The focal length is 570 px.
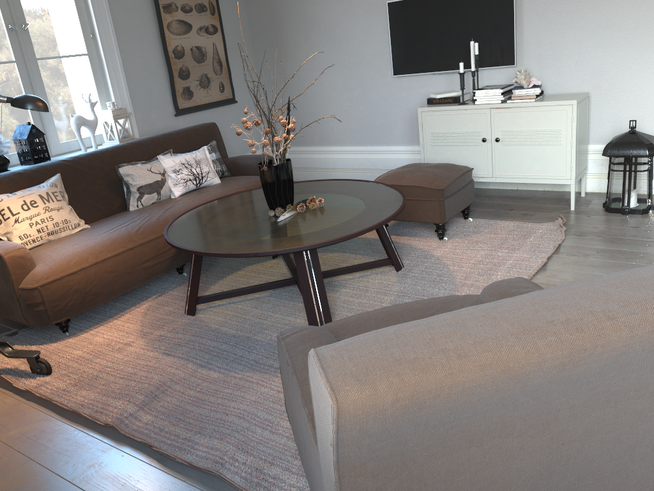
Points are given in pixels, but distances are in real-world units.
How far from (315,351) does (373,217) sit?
1.79 metres

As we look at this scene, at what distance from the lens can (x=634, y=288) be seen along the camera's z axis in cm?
108

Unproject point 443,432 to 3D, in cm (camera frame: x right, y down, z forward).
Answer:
(21, 34, 101)

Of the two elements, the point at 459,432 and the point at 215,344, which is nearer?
the point at 459,432

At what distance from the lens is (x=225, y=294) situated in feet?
10.3

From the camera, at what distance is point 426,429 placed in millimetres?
990

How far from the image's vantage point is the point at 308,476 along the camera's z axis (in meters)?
1.44

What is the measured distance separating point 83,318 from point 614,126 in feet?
12.5

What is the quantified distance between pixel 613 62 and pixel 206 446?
370 cm

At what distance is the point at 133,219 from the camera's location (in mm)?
3477

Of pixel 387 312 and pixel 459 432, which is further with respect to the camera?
pixel 387 312

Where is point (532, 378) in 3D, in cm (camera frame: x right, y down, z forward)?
(36, 24, 98)

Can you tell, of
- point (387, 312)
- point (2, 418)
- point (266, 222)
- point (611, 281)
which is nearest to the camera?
point (611, 281)

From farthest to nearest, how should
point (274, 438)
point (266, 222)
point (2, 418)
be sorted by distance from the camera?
point (266, 222) → point (2, 418) → point (274, 438)

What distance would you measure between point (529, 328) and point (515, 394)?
4.7 inches

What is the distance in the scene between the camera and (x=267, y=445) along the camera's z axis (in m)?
1.98

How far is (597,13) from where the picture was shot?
12.9 feet

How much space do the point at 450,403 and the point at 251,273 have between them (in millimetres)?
2698

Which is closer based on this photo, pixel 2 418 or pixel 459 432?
pixel 459 432

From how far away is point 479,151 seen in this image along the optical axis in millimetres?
4198

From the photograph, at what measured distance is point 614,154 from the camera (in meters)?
3.66

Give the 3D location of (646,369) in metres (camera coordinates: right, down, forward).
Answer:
(0.61, 0.24, 1.08)

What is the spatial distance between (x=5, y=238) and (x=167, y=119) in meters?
2.10
